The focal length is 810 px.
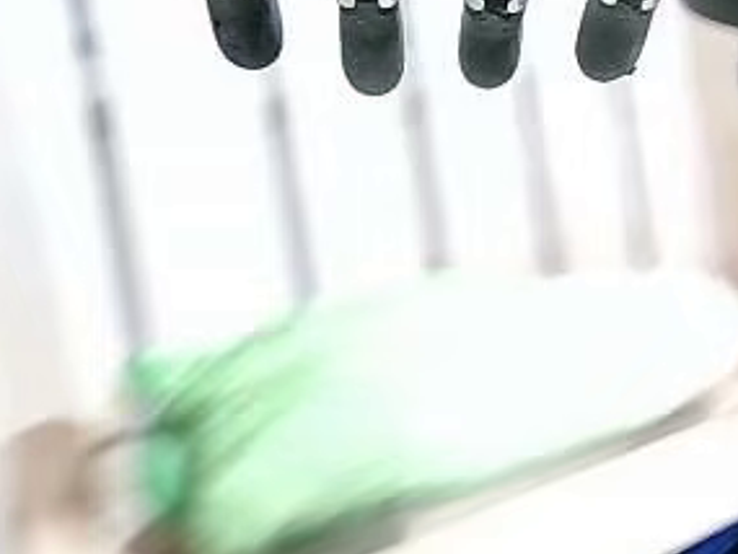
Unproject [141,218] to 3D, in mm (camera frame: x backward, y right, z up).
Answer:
(-352, -95, 25)

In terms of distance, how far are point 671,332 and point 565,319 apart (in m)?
0.059

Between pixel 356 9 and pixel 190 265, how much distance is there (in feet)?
0.707

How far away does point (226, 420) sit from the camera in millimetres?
284

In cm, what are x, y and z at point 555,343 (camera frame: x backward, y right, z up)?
(-33.9, 8.0, -2.8)

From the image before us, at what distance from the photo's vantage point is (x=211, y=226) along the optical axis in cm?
36.8

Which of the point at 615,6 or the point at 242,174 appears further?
the point at 242,174

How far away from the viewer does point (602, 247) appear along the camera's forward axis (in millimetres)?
490

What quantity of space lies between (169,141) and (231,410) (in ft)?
0.445

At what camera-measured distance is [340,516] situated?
0.920 feet

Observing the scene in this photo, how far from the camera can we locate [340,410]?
0.292 m

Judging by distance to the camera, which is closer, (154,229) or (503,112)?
(154,229)

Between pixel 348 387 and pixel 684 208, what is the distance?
327 mm

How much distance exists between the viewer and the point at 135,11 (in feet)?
1.171

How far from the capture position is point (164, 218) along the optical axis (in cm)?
35.8

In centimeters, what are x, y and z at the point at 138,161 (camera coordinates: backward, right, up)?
(-35.4, -9.7, 4.9)

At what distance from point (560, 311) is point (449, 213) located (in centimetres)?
10.5

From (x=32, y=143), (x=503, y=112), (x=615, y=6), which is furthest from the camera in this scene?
(x=503, y=112)

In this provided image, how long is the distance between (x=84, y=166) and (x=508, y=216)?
0.226 metres

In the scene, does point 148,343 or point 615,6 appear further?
point 148,343

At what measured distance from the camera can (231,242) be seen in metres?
0.372

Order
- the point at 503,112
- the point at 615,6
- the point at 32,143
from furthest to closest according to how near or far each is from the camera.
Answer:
the point at 503,112
the point at 32,143
the point at 615,6

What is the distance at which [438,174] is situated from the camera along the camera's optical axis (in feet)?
1.414
